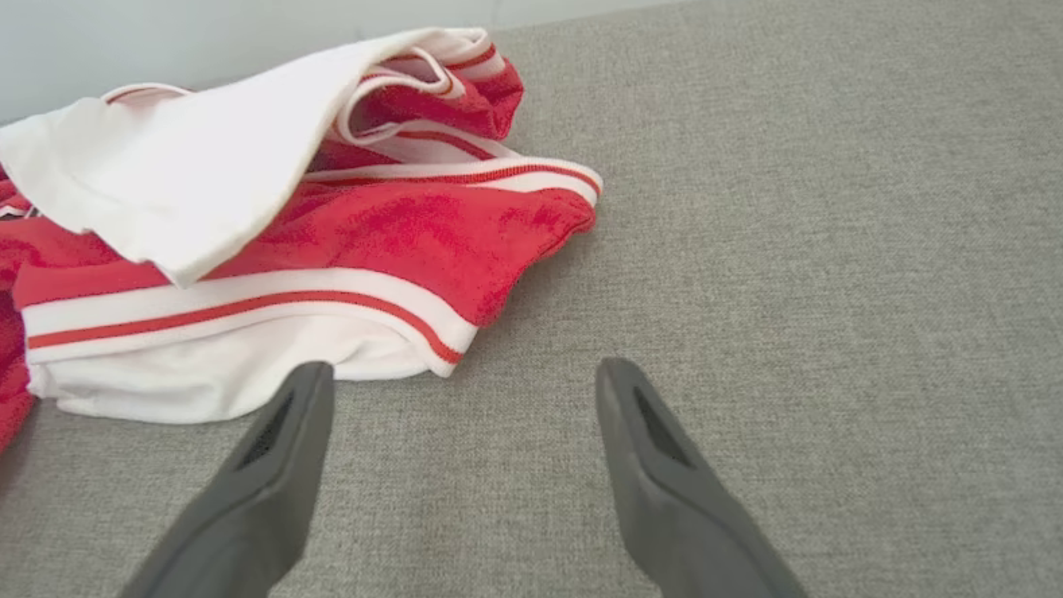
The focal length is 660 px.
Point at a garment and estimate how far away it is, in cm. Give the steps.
Position in the image: (160, 167)
Endpoints: (49, 216), (518, 82)
Size in pixels = sqrt((518 - 49)**2 + (216 - 82)**2) = 488 px
Physical size ~ 14.3 cm
Depth = focal length * physical size / size in pixels = 660 * 14.3 / 488 = 19.3 cm
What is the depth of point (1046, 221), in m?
0.181
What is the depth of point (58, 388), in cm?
19.4
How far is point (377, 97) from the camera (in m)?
0.181
